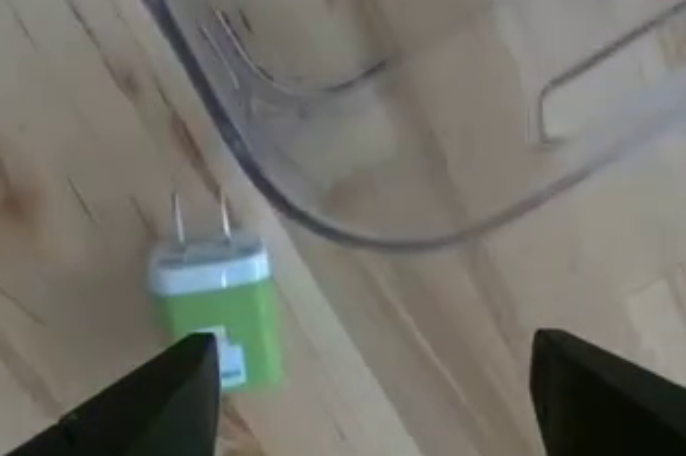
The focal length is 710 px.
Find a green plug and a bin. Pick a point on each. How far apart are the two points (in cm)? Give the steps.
Green plug: at (209, 307), depth: about 18.4 cm
Bin: at (526, 105), depth: about 22.2 cm
Gap in the image plane: about 11.2 cm
Depth gap = 22.2 - 18.4 = 3.8 cm
Distance = sqrt(gap in the image plane^2 + depth gap^2) = sqrt(11.2^2 + 3.8^2) = 11.8 cm
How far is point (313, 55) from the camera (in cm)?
20.6
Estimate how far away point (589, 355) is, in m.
0.095
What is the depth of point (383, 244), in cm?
22.6
